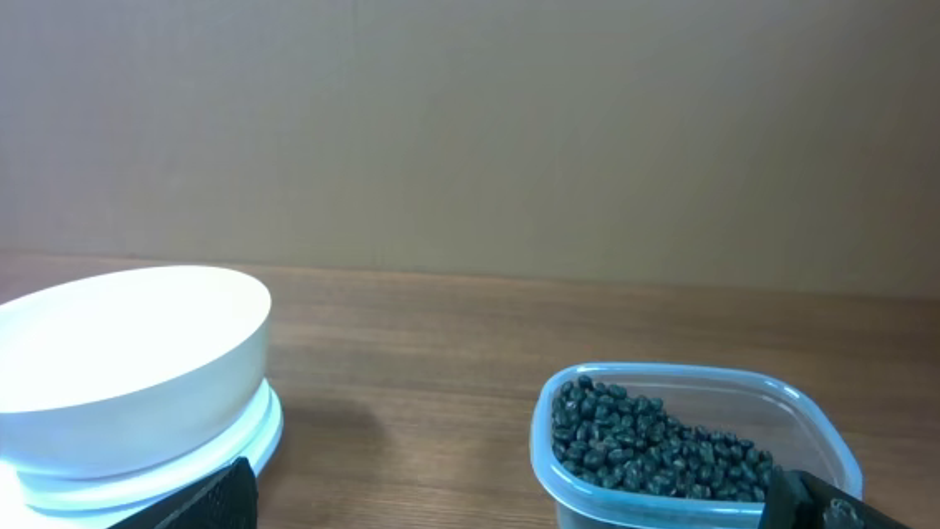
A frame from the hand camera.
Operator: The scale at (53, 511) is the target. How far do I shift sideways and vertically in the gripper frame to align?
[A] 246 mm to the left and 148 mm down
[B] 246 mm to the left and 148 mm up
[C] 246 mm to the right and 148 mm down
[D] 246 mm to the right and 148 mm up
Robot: A
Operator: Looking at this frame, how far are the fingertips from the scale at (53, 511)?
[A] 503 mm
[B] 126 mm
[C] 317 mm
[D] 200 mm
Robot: C
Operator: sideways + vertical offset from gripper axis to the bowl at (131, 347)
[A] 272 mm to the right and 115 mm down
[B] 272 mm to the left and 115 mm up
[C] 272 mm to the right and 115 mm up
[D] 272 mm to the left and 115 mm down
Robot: D
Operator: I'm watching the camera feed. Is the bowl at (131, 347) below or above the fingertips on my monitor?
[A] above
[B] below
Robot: A
